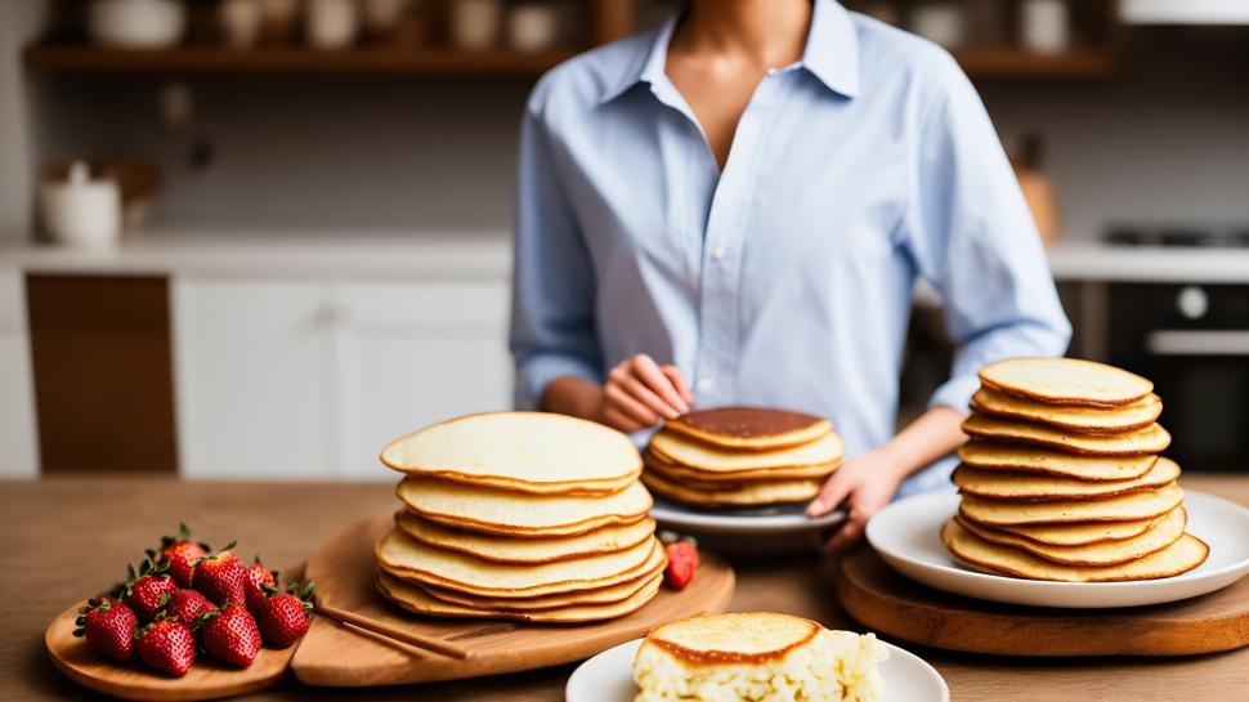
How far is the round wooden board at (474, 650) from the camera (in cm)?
111.8
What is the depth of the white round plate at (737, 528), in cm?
137.7
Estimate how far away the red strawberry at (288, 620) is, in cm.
112.2
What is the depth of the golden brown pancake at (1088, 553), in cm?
113.7
